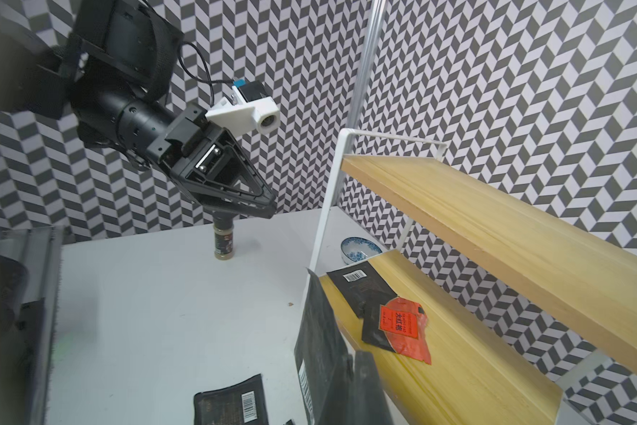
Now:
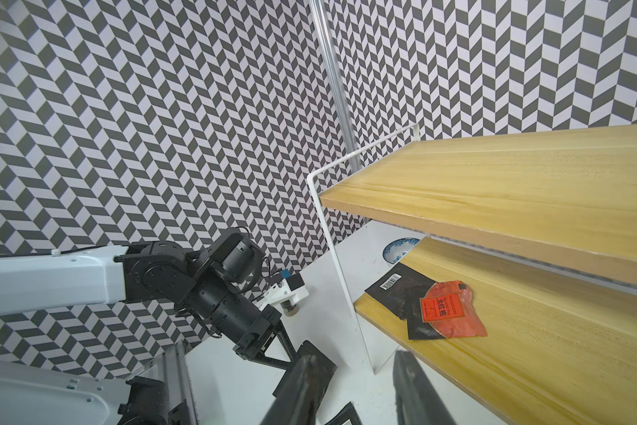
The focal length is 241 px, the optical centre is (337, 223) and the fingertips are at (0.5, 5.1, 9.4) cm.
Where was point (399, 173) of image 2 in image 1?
[429, 181]
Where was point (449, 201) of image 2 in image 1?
[491, 237]
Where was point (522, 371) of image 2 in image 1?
[452, 406]
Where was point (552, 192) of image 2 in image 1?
[581, 273]
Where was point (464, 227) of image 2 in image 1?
[514, 270]
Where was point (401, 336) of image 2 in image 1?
[354, 333]
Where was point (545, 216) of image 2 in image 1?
[583, 292]
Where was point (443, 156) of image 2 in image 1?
[468, 188]
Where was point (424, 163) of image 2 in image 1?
[451, 186]
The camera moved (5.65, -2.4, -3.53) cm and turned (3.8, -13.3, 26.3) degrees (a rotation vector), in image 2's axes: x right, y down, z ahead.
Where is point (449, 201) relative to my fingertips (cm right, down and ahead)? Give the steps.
In image 1: (491, 237)
Lens distortion: small
Without the rotation = (491, 237) rotated by (-3.8, 13.3, -26.3) degrees = (574, 159)
Disparity in x = 574 - 449 = 125 px
Pixels from centre = 574 - 337 = 237 px
Depth = (focal length · move right - pixels from centre · move ahead) / disparity = (241 · 5.65 - 237 · (-3.53)) / 125 = (1361.65 - (-836.61)) / 125 = 2198.26 / 125 = 17.6 cm
Right of the camera = (x - centre x) · depth / focal length = (449 - 337) · 17.6 / 241 = 8.2 cm
Down from the camera = (y - centre y) · depth / focal length = (201 - 223) · 17.6 / 241 = -1.6 cm
Offset = (right, down, depth) - fingertips = (8.2, -1.6, 17.6) - (0.5, 5.1, 9.4) = (7.7, -6.7, 8.2) cm
If I closed now, would that point be between the fingertips? no
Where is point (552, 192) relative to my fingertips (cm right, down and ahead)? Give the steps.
In image 1: (581, 273)
Lens distortion: small
Without the rotation = (581, 273) rotated by (-3.8, 13.3, -26.3) degrees = (731, 140)
Disparity in x = 731 - 552 = 179 px
Pixels from centre = 731 - 337 = 394 px
Depth = (focal length · move right - pixels from centre · move ahead) / disparity = (241 · 5.65 - 394 · (-3.53)) / 179 = (1361.65 - (-1390.82)) / 179 = 2752.47 / 179 = 15.4 cm
Right of the camera = (x - centre x) · depth / focal length = (552 - 337) · 15.4 / 241 = 13.7 cm
Down from the camera = (y - centre y) · depth / focal length = (192 - 223) · 15.4 / 241 = -2.0 cm
Offset = (right, down, depth) - fingertips = (13.7, -2.0, 15.4) - (0.5, 5.1, 9.4) = (13.2, -7.1, 6.0) cm
If I closed now, would that point be between the fingertips? no
